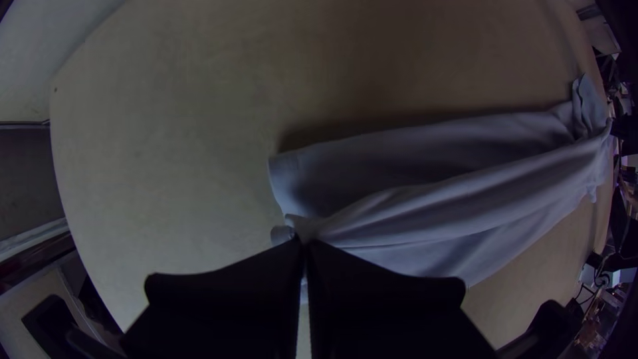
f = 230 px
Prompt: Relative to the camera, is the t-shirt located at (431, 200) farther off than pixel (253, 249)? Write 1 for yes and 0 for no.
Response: 0

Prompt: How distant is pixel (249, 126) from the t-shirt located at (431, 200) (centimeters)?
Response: 13.9

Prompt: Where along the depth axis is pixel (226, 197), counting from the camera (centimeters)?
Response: 16.6

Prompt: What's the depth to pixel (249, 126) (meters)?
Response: 0.159

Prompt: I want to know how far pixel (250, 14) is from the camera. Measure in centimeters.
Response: 14.6

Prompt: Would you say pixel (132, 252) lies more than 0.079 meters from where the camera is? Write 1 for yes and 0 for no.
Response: 1

